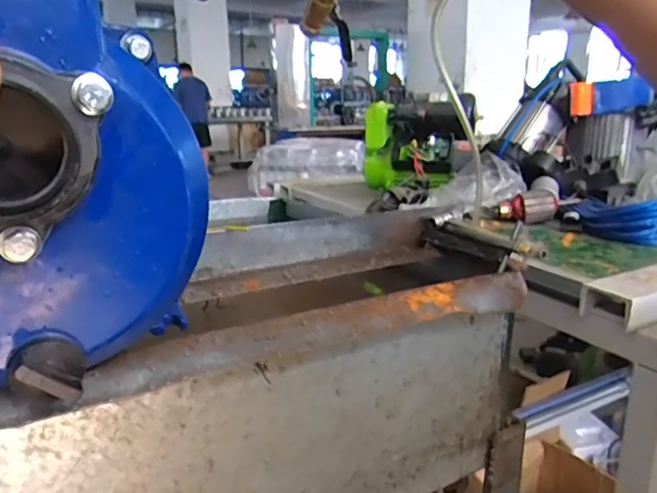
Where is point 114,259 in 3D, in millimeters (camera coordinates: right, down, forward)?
(-113, 7, 286)

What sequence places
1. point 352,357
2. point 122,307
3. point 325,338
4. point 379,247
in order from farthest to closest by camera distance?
point 379,247 → point 352,357 → point 325,338 → point 122,307

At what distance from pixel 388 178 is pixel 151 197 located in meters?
0.88

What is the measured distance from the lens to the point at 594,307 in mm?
613

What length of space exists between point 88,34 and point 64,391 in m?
0.17

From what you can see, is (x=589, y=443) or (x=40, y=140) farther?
(x=589, y=443)

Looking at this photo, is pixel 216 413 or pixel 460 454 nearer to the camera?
pixel 216 413

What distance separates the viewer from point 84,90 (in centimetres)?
23.6

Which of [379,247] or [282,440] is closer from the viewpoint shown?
[282,440]

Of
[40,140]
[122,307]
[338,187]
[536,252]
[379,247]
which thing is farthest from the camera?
[338,187]

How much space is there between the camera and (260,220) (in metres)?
0.96

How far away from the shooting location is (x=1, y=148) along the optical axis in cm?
24.1

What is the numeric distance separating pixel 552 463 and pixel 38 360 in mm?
1140

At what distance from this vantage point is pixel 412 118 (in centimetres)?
108.5

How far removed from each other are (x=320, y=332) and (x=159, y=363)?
0.366 ft

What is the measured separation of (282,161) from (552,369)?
1743 mm

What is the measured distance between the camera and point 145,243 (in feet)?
0.95

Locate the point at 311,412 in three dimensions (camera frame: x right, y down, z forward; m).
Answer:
(-0.013, 0.133, 0.425)

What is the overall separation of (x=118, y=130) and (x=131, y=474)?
232 millimetres

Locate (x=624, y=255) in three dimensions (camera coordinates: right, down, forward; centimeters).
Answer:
(40.4, 1.2, 71.0)

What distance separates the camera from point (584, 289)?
0.61 meters

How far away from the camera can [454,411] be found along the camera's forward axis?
20.16 inches

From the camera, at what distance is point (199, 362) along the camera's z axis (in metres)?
0.34
